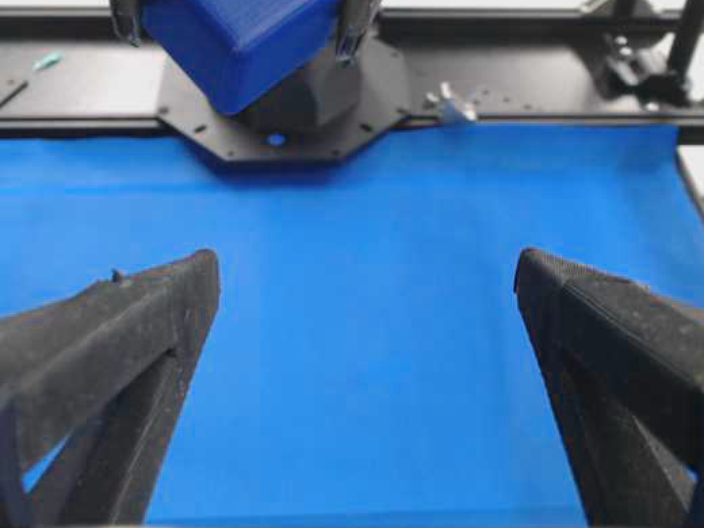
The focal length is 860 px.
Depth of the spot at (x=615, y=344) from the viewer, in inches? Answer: The camera is 4.4 inches from the spot at (x=615, y=344).
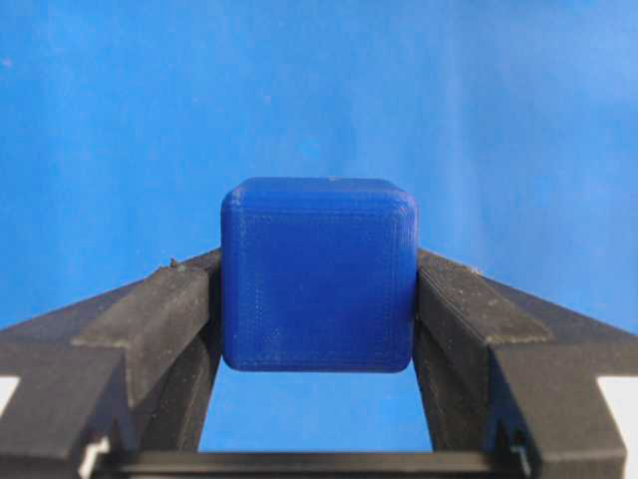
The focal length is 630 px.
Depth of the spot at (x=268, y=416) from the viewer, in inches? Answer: The camera is 15.4 inches from the spot at (x=268, y=416).
